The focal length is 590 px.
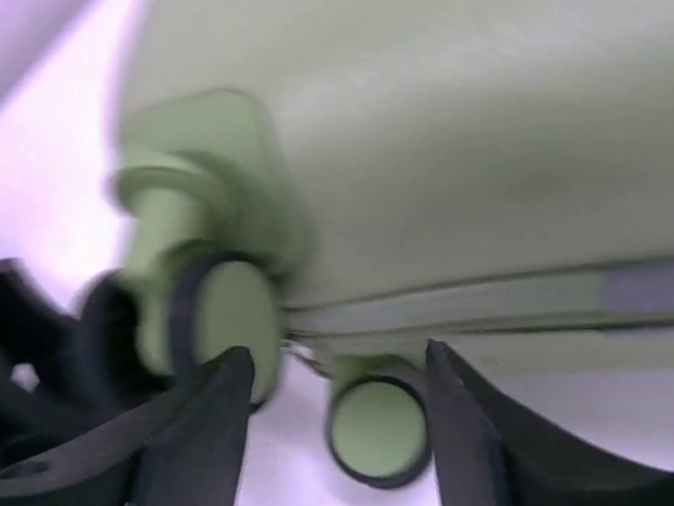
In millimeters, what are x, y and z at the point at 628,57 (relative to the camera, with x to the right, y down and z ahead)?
(72, -48, 143)

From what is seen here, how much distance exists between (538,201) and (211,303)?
103 millimetres

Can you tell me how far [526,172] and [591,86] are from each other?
1.05 inches

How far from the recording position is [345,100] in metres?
0.167

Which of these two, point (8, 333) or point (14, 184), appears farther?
point (14, 184)

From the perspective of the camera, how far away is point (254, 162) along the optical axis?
179 millimetres

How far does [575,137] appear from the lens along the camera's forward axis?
0.493 ft

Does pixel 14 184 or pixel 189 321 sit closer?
pixel 189 321

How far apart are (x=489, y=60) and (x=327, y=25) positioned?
4.9 cm

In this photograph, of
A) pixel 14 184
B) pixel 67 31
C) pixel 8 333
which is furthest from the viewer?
pixel 67 31

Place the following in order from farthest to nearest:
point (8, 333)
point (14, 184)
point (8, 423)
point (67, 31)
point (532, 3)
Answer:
point (67, 31) → point (14, 184) → point (8, 333) → point (8, 423) → point (532, 3)

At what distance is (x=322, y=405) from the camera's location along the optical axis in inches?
13.86

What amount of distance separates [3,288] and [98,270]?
254mm

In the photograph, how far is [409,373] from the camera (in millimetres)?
283

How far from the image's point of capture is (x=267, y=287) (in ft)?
0.684

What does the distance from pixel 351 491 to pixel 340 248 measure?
192mm

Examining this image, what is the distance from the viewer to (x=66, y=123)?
0.680 m

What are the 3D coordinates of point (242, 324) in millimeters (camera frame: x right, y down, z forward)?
(-31, 24, 195)

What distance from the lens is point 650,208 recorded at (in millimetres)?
158

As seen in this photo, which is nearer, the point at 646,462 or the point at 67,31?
the point at 646,462

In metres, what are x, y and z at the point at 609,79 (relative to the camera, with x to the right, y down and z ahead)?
(0.068, -0.044, 0.146)

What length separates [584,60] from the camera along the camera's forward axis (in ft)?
0.482

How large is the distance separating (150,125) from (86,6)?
2.406 ft
